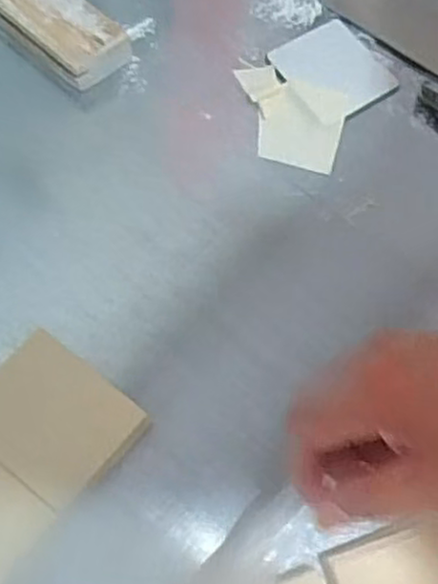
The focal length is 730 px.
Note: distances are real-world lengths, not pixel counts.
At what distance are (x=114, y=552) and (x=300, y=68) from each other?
1.247ft

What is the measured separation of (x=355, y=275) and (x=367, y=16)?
0.245m

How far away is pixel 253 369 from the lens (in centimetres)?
48.4

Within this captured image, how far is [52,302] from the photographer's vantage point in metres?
0.500

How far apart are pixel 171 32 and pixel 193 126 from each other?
9.3cm

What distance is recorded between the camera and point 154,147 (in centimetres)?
55.1

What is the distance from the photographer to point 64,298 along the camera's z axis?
50.1 centimetres

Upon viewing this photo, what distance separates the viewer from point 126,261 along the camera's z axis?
1.685 feet

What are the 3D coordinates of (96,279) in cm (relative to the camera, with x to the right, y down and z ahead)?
(-8.3, -0.9, 50.9)

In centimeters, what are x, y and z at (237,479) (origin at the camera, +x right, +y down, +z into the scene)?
(1.2, 11.6, 45.8)

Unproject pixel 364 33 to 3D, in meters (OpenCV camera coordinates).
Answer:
(0.122, -0.216, 0.599)

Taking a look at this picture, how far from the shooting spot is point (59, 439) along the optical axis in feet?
1.474

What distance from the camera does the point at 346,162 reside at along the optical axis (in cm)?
54.8

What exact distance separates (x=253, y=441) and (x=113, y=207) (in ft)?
0.636

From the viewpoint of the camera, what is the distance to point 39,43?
557 millimetres

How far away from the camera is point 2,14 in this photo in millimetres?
572

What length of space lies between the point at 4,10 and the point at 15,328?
0.827 ft

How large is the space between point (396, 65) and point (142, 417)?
353 mm
